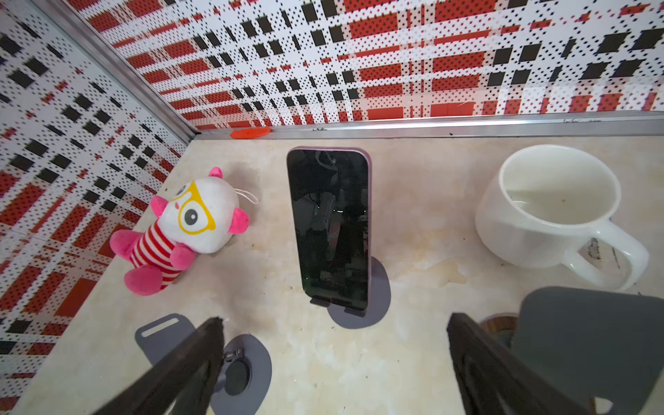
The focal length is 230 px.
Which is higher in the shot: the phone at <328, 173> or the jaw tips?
The phone at <328, 173>
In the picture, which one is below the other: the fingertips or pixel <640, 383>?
Pixel <640, 383>
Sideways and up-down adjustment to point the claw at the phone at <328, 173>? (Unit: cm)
0.4 centimetres left and 2.5 centimetres up
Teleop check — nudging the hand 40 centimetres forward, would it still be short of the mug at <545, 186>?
No
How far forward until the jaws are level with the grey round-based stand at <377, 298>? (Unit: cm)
13.8 centimetres
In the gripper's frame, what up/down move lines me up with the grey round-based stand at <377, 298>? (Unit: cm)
13.4 centimetres down
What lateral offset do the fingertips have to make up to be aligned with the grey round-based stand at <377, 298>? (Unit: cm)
5.1 centimetres right
